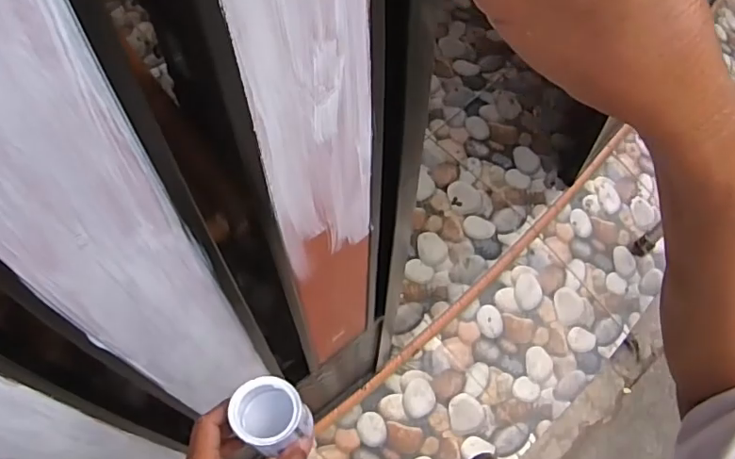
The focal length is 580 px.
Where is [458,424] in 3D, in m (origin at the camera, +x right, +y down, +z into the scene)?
(0.233, 0.482, 1.367)

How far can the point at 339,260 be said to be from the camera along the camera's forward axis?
619mm

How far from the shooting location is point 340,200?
20.21 inches

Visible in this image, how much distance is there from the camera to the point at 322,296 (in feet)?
2.205

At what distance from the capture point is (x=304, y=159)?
420 mm

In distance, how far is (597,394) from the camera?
144.0cm

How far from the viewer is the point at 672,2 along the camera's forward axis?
11.8 centimetres

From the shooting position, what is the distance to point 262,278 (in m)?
0.524

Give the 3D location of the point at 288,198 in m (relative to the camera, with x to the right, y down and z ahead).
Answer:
(-0.061, -0.024, 0.446)

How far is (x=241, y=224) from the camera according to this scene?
421 mm

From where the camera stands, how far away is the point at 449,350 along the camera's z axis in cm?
143.0
